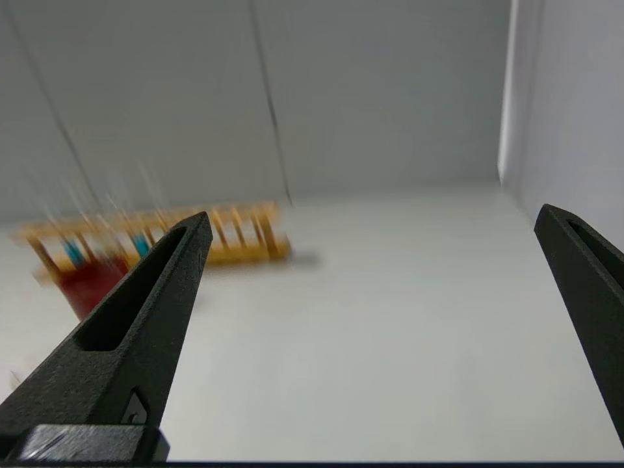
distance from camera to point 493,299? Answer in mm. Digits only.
537
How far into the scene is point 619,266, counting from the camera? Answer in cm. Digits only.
9.1
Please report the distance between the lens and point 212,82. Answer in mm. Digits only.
737
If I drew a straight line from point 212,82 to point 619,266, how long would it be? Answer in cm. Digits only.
73.9
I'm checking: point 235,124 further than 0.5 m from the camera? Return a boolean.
true
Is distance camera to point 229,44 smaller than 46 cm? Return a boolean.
false
